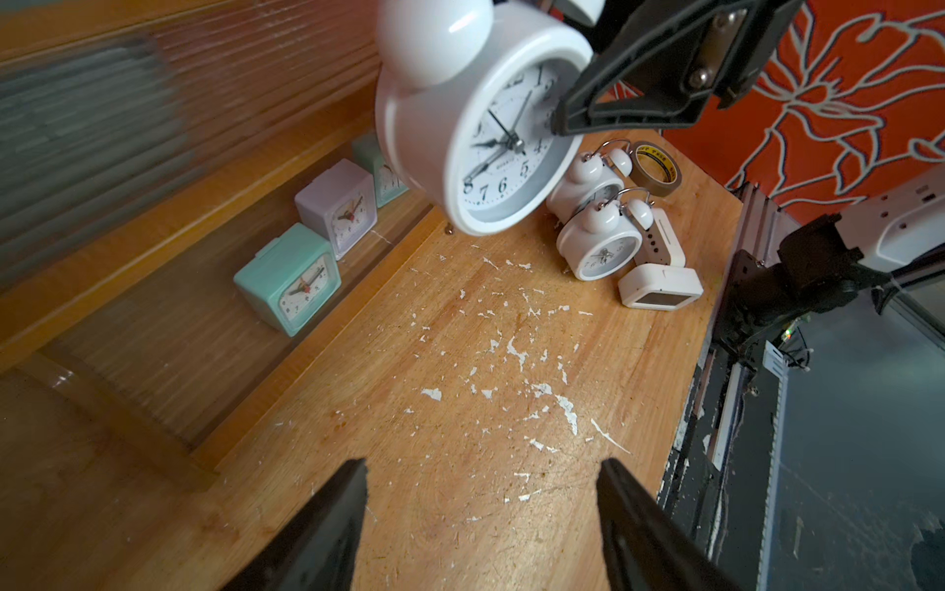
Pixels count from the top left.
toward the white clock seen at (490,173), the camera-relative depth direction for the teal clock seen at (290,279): closer
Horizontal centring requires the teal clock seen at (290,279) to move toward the right.
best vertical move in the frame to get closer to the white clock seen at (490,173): up
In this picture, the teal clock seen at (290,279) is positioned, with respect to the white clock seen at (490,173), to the left.
